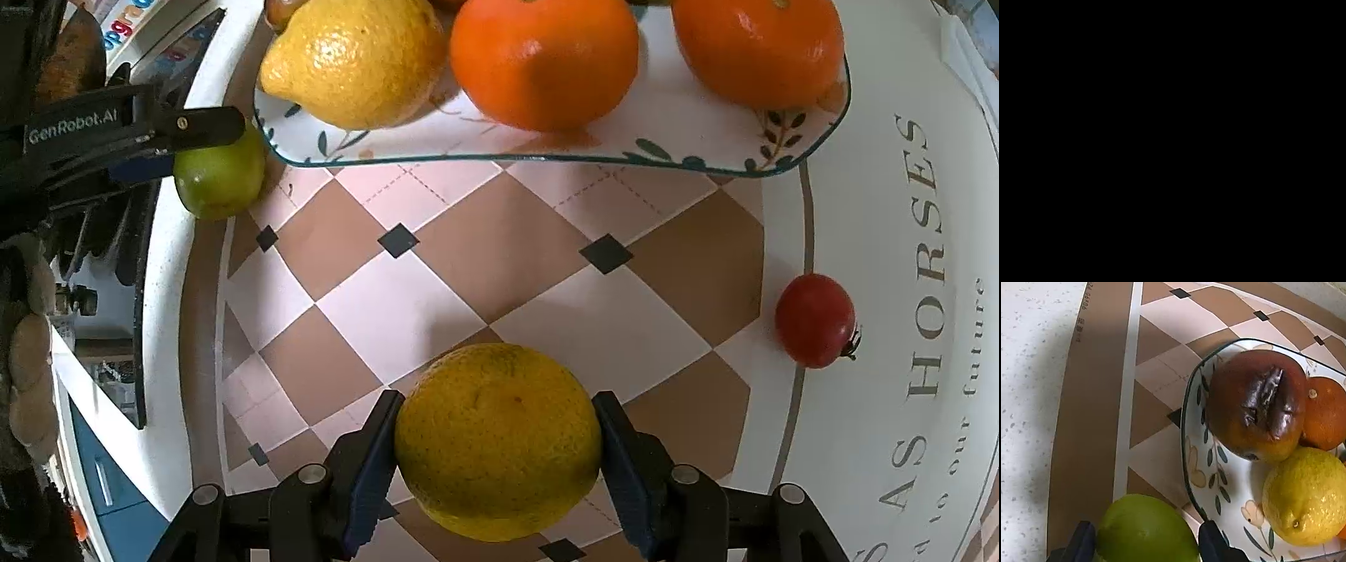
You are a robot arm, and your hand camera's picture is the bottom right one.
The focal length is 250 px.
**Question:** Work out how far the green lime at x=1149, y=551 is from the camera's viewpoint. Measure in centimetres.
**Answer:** 9.4cm

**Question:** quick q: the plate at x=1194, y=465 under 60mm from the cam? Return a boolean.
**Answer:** false

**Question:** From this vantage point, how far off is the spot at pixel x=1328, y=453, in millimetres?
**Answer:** 128mm

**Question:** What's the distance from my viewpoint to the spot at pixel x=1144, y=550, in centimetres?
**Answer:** 9.4cm

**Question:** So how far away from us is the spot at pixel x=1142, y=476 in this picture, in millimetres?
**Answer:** 153mm

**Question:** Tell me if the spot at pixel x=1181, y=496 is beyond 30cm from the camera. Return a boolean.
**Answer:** false

